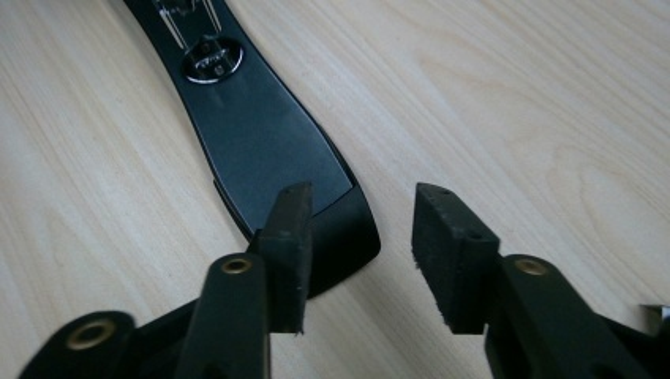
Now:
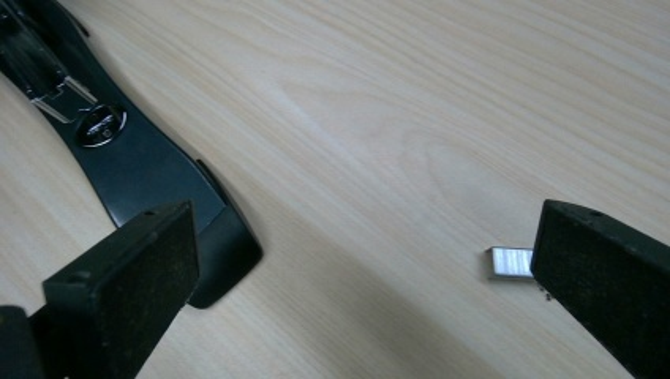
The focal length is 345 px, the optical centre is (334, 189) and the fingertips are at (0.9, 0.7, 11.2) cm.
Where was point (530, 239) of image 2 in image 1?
out of view
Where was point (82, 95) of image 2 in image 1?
[212, 19]
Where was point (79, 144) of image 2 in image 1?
[185, 76]
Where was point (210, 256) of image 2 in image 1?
[322, 241]
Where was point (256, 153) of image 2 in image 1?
[382, 132]
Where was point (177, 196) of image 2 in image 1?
[295, 163]
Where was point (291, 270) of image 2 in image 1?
[408, 276]
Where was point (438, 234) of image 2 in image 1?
[584, 272]
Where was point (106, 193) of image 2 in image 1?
[210, 141]
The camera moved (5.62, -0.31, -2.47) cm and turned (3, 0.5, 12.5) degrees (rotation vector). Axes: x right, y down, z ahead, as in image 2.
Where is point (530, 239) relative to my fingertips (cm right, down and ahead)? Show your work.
Same point in image 1: out of view, so can't triangulate
Estimated depth ≈ 15.7 cm
Right of the camera = (x - centre x) · depth / focal length = (530 - 334) · 15.7 / 345 = 8.9 cm
Down from the camera = (y - centre y) · depth / focal length = (239 - 189) · 15.7 / 345 = 2.3 cm
From the fingertips = (right, down, depth) - fingertips = (8.9, 2.3, 15.7) - (0.9, 0.7, 11.2) = (8.0, 1.6, 4.5) cm
Would closing now pinch that exact spot? no
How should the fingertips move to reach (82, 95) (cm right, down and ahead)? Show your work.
Same point in image 1: (212, 19)
Lens distortion: small
Without the rotation = (212, 19) rotated by (-3, -0.5, -12.5) degrees = (180, 70)
Parallax in x = 180 - 82 = 98 px
Pixels from centre = 180 - 334 = -154 px
Depth = (focal length · move right - pixels from centre · move ahead) / parallax = (345 · 5.62 - (-154) · (-2.47)) / 98 = (1938.9 - 380.38) / 98 = 1558.52 / 98 = 15.9 cm
Right of the camera = (x - centre x) · depth / focal length = (82 - 334) · 15.9 / 345 = -11.6 cm
Down from the camera = (y - centre y) · depth / focal length = (95 - 189) · 15.9 / 345 = -4.3 cm
From the fingertips = (right, down, depth) - fingertips = (-11.6, -4.3, 15.9) - (0.9, 0.7, 11.2) = (-12.5, -5.0, 4.7) cm
Would closing now pinch that exact spot? no
